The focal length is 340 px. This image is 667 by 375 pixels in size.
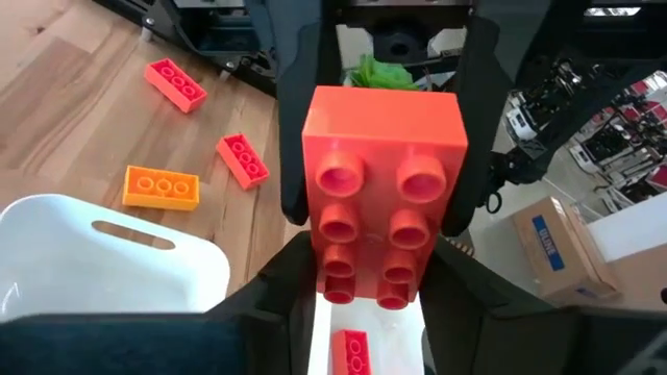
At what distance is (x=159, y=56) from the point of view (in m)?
0.432

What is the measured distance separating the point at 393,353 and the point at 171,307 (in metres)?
0.240

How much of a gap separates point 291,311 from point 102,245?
25.6 cm

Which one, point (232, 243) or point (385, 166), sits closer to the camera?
point (385, 166)

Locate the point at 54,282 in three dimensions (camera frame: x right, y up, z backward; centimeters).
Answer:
(-21.3, -7.0, -25.3)

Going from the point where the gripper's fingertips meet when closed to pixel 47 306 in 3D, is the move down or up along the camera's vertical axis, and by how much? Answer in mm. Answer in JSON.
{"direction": "down", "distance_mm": 66}

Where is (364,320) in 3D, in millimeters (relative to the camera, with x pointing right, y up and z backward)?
(33, -152, -394)

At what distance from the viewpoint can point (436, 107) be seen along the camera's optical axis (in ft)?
0.240

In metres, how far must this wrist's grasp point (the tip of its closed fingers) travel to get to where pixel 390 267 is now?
0.022

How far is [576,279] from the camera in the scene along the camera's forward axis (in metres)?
2.439

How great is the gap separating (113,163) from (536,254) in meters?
3.089

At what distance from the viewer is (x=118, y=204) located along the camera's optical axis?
30.9 cm

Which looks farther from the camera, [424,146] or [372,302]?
[372,302]

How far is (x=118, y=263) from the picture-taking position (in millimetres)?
271

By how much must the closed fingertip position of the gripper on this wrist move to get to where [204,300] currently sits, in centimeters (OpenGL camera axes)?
(-11.5, -6.9, -16.0)

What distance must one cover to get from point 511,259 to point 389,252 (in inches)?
114.89

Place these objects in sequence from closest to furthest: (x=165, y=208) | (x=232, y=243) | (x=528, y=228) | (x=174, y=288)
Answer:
(x=174, y=288)
(x=165, y=208)
(x=232, y=243)
(x=528, y=228)

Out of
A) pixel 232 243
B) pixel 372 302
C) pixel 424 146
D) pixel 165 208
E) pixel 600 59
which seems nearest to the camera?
pixel 424 146

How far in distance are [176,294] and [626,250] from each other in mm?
3447

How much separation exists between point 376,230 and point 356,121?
0.093 ft

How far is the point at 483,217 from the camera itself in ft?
8.963

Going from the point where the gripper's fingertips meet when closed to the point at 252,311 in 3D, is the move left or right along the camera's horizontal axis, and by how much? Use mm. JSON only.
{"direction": "left", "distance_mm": 24}

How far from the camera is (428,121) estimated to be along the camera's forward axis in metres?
0.070

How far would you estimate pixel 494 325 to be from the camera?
0.198ft

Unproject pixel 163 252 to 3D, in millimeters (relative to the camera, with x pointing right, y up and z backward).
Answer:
(-136, -49, -264)

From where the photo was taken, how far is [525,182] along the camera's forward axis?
686 millimetres

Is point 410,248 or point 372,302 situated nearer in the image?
point 410,248
